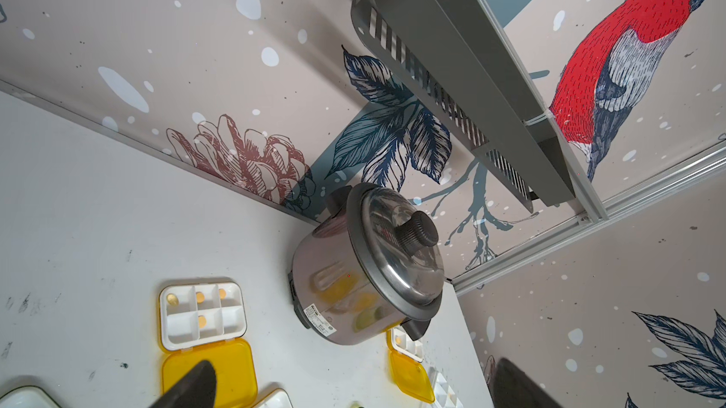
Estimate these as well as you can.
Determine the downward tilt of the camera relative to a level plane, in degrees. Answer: 29
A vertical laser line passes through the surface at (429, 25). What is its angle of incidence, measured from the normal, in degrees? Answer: 71
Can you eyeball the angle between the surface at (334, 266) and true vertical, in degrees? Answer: 3
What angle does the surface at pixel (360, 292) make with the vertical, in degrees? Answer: 2
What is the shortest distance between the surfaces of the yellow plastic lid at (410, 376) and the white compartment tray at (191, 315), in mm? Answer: 291
